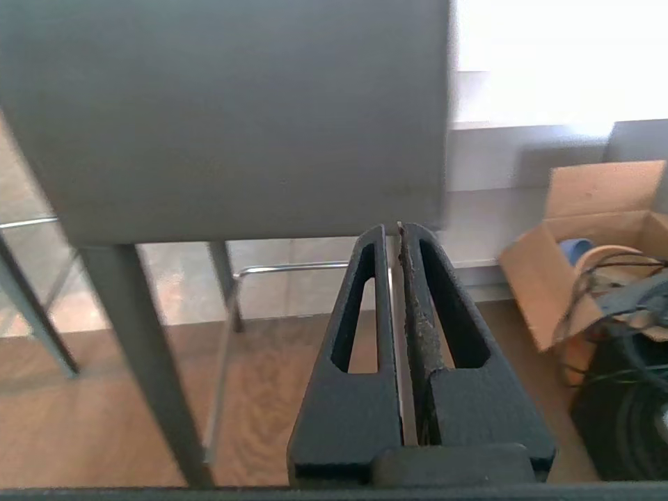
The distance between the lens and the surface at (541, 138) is 112.7 cm.
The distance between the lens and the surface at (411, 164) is 37.3 cm.
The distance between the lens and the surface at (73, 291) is 119.9 cm.
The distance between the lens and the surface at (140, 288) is 49.5 cm.
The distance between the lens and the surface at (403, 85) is 33.7 cm.
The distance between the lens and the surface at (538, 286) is 82.8 cm.
